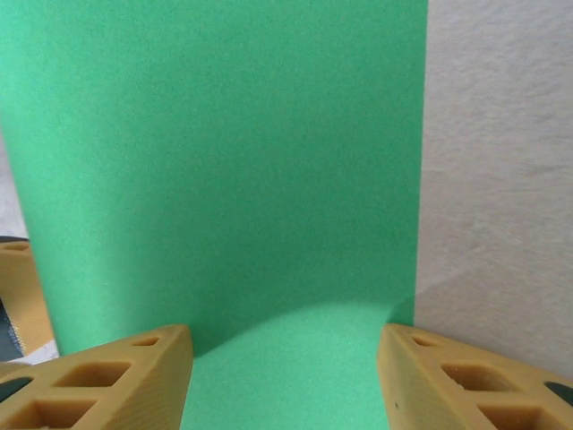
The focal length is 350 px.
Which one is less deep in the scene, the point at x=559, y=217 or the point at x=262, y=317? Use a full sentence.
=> Of the point at x=559, y=217 and the point at x=262, y=317, nearest the camera position is the point at x=559, y=217.
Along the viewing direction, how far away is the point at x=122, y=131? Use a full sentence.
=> The point at x=122, y=131 is at a depth of 10.7 cm.
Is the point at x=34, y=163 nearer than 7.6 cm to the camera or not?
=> no
